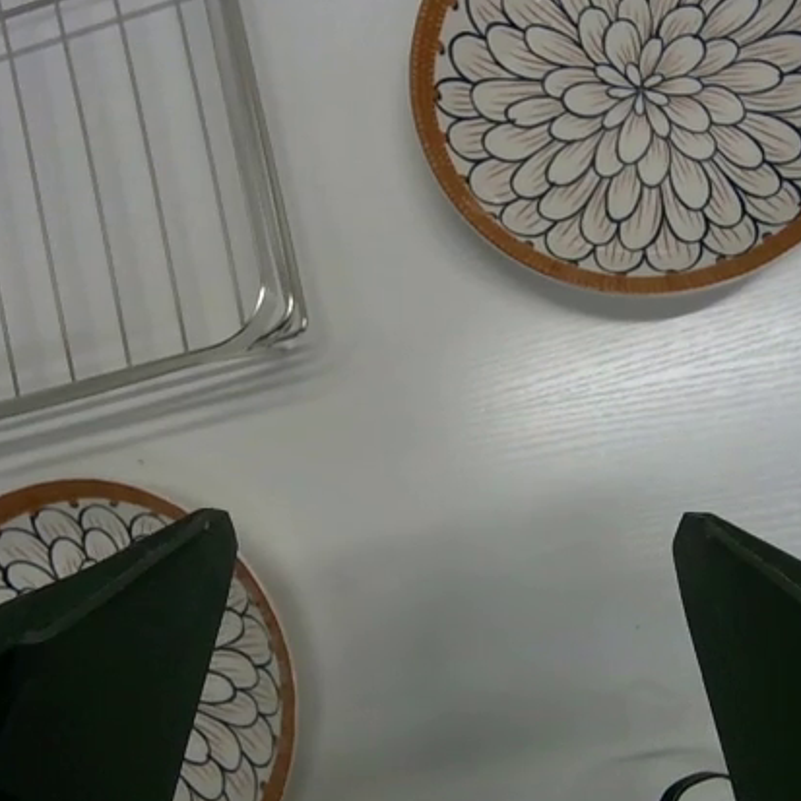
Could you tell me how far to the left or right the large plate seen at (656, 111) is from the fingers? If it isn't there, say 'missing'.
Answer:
right by 3.8 inches
